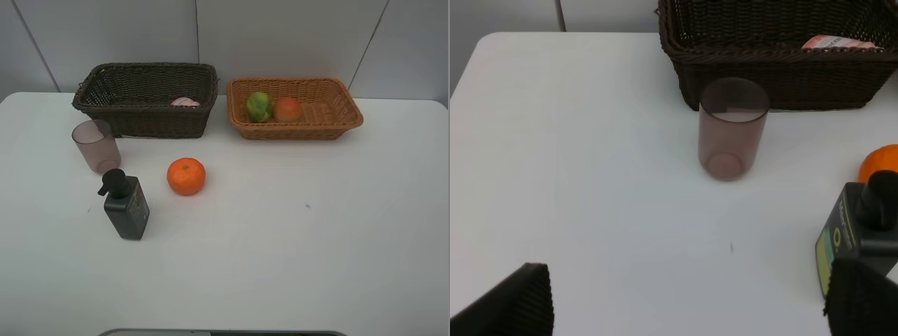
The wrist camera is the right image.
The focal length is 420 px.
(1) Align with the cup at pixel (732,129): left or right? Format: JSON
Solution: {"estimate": "right"}
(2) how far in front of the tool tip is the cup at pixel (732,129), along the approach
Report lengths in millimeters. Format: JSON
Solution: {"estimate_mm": 280}
